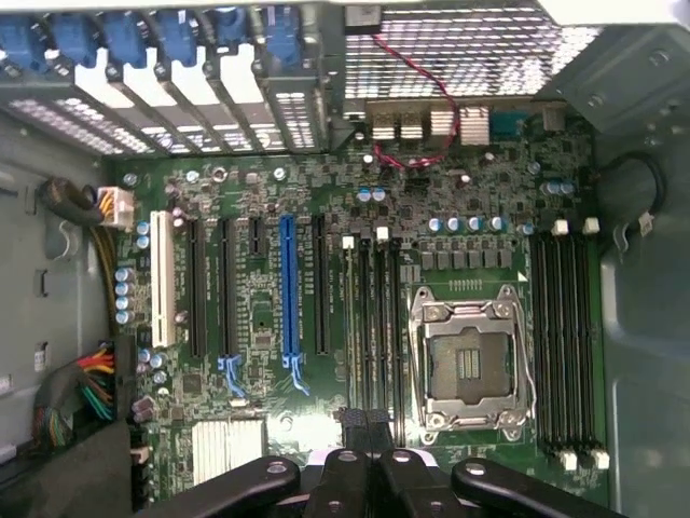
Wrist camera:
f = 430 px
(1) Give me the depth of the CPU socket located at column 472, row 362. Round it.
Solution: I'd estimate 28 cm.
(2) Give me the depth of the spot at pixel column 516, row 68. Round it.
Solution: I'd estimate 22 cm.
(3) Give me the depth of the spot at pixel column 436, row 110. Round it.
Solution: I'd estimate 26 cm.
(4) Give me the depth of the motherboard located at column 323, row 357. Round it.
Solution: I'd estimate 28 cm.
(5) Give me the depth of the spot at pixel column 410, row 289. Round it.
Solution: I'd estimate 28 cm.
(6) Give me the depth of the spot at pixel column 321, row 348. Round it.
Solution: I'd estimate 28 cm.
